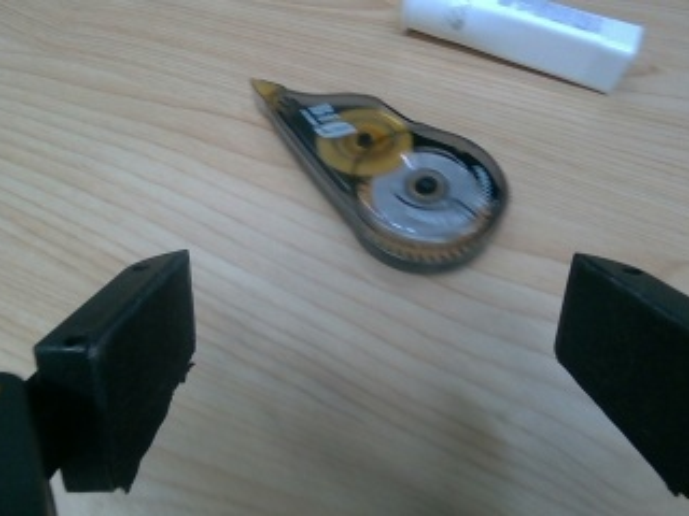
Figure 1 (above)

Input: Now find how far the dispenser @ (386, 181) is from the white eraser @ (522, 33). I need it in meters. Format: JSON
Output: {"result_m": 0.093}
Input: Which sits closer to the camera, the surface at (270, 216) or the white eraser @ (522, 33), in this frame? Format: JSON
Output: {"result": "surface at (270, 216)"}
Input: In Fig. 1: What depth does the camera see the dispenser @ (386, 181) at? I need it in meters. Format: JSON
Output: {"result_m": 0.145}
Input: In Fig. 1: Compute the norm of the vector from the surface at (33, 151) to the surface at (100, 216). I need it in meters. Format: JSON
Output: {"result_m": 0.045}
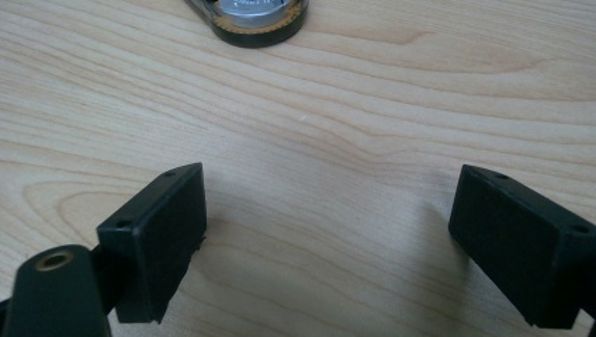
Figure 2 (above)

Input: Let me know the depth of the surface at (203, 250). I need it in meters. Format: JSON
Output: {"result_m": 0.099}
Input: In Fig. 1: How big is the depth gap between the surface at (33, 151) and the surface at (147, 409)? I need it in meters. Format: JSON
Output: {"result_m": 0.092}
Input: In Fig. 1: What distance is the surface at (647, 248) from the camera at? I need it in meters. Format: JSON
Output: {"result_m": 0.150}
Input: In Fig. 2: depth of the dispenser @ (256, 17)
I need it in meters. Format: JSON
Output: {"result_m": 0.132}
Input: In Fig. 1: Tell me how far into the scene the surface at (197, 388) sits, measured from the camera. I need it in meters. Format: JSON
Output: {"result_m": 0.123}
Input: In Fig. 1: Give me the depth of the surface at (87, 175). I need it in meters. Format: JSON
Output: {"result_m": 0.162}
